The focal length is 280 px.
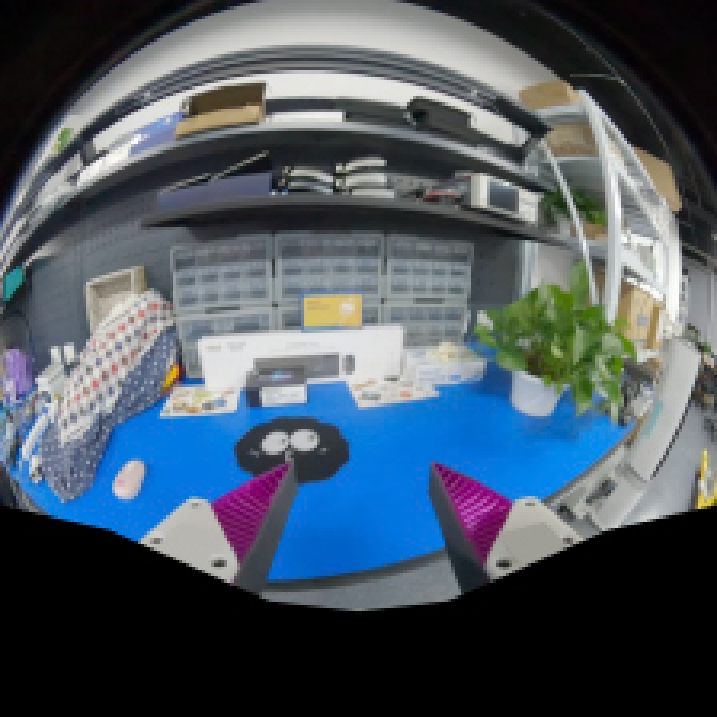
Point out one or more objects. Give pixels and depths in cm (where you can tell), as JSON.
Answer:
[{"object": "small pale mouse", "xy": [129, 481]}, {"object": "potted green plant", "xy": [552, 337], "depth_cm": 49.7}, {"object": "blue table mat", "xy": [369, 449], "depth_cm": 50.4}, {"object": "patterned bag", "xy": [113, 360]}]

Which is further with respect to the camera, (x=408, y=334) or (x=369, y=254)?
(x=408, y=334)

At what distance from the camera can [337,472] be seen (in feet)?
1.474

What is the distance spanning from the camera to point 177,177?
601 mm

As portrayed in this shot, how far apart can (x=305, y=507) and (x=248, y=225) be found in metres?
0.779

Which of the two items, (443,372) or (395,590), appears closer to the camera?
(443,372)

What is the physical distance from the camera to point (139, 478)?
338 millimetres

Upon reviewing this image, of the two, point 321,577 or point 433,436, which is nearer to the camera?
point 321,577

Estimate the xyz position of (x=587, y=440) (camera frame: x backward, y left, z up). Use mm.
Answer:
(-475, -547, -198)

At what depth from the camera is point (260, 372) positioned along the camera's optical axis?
0.669 meters

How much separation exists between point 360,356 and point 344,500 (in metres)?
0.418

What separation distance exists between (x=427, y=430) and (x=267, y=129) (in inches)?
31.05

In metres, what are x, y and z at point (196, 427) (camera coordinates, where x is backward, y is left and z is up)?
(-0.528, 0.357, -0.153)

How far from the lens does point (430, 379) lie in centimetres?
72.8

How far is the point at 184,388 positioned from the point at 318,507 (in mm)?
543

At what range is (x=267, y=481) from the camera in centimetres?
12.3

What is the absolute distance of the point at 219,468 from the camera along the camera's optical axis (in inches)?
16.80

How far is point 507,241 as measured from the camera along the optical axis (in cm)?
95.3
